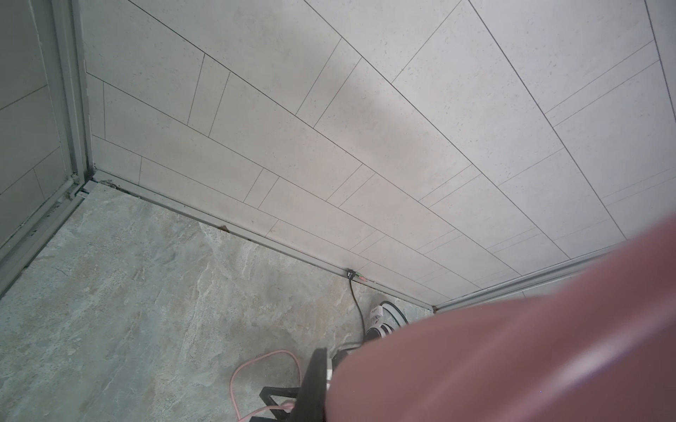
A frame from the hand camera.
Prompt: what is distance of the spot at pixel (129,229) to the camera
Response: 18.4 inches

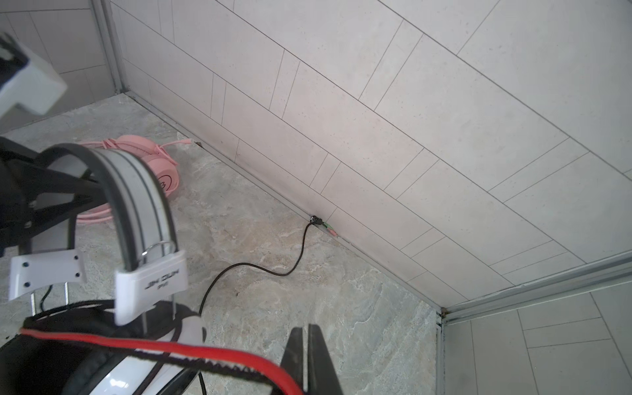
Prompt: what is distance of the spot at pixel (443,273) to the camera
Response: 24.2 inches

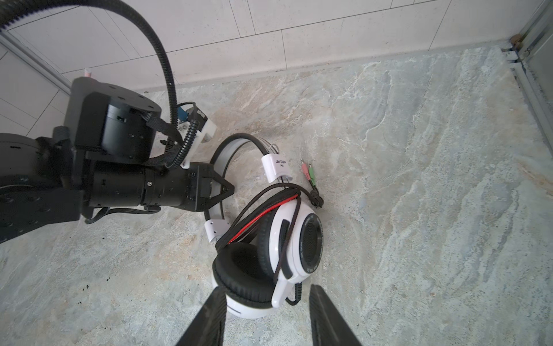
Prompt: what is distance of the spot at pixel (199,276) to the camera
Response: 13.1 inches

